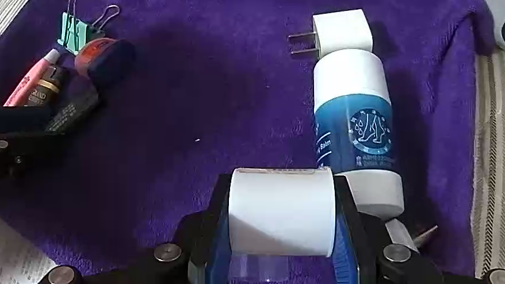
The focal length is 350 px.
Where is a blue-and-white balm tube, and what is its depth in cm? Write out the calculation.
Location: (353, 110)
Endpoints: (316, 141), (393, 131)
Size in the image = √((393 − 316)² + (141 − 131)²) = 78 px
Physical size ≈ 3.3 cm
Distance from the camera = focal length × physical size ÷ size in the image = 350 × 3.3 ÷ 78 = 14.8 cm
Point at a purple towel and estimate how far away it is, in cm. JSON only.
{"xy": [215, 97], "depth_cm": 19.8}
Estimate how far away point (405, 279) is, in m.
0.067
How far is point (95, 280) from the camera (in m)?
0.069
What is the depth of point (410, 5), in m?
0.193
